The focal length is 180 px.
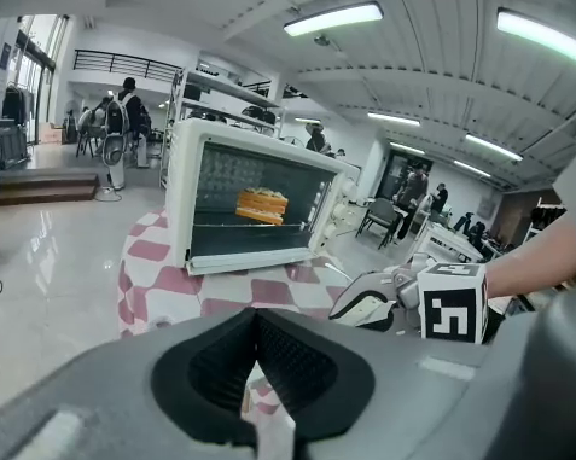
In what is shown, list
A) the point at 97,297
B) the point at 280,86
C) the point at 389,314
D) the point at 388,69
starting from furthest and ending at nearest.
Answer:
the point at 280,86 > the point at 388,69 > the point at 97,297 > the point at 389,314

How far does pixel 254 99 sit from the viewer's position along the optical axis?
2.758m

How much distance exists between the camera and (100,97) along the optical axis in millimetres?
2339

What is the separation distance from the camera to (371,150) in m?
4.598

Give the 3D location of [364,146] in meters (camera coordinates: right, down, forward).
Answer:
(2.131, -2.206, 4.624)

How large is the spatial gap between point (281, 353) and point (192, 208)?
0.248 meters

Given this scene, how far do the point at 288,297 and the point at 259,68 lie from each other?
406.6 cm

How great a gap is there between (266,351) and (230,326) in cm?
3.0

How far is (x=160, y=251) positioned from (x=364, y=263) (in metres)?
2.353

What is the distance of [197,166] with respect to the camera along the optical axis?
0.228 m

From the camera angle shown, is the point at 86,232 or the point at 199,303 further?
the point at 86,232

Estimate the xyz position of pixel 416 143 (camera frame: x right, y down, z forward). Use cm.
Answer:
(364.9, -229.4, 438.4)

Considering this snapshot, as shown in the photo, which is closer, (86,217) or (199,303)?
(199,303)

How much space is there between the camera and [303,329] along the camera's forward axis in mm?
83

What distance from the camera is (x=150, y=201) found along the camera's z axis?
1.965 meters

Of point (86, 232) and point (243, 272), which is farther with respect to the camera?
point (86, 232)

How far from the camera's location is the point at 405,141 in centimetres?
453.7

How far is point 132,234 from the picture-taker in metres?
0.330

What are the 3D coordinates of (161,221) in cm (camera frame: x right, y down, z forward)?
(-34.4, -1.9, 42.0)

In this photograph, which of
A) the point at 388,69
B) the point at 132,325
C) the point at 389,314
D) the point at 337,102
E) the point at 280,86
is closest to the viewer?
the point at 389,314

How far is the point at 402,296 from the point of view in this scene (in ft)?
0.621

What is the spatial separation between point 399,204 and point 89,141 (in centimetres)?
615.9

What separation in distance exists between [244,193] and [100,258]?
145.2 centimetres
